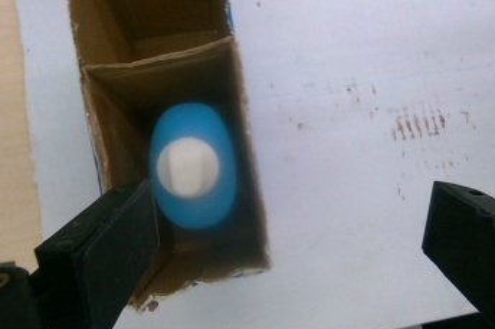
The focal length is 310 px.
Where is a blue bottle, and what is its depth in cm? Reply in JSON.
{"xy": [192, 164], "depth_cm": 18.0}
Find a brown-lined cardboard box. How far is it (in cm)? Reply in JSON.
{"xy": [159, 48], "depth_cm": 35.8}
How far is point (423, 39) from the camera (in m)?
0.39
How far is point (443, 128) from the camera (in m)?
0.39
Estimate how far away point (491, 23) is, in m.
0.40
